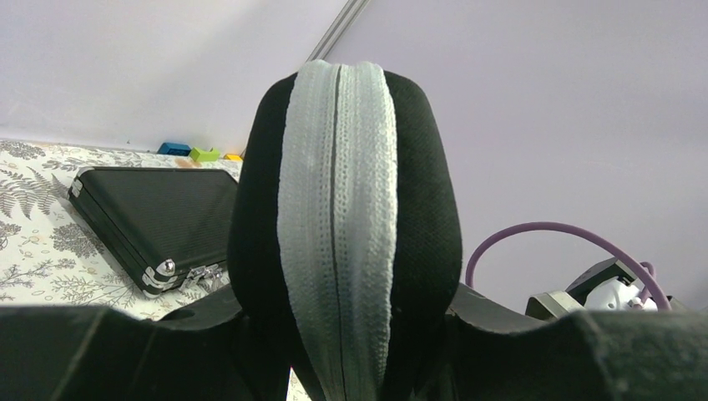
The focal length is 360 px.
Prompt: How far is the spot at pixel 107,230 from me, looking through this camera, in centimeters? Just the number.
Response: 47.5

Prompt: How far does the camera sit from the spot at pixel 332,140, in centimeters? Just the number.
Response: 7.9

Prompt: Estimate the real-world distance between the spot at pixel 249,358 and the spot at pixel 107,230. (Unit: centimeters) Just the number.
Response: 54.9

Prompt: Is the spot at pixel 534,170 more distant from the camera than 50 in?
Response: no

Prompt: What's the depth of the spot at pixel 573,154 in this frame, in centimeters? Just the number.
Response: 76.8

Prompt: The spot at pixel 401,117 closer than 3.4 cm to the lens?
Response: no

